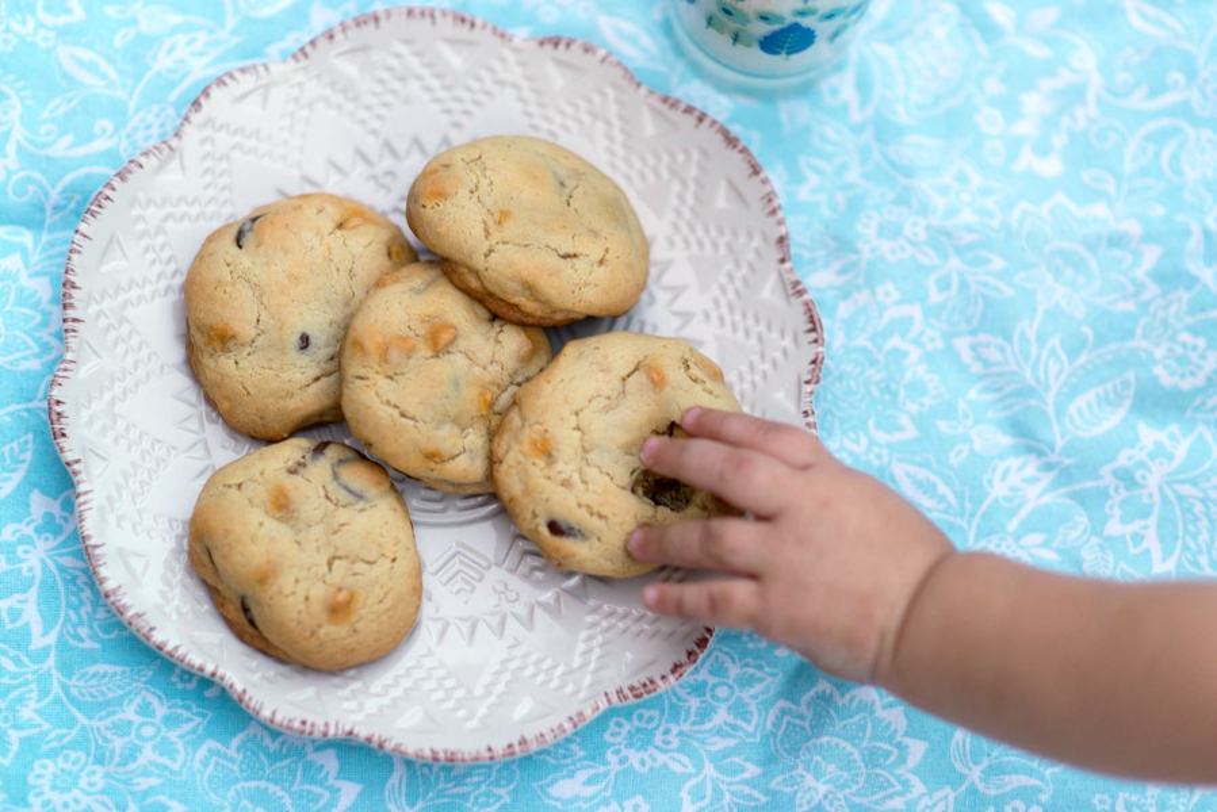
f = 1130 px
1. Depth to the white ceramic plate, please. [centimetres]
33.2 centimetres
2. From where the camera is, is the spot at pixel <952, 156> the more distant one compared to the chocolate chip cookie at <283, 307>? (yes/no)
yes
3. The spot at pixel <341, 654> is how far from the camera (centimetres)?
30.3 centimetres
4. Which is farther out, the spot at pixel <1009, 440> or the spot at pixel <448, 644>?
the spot at pixel <1009, 440>
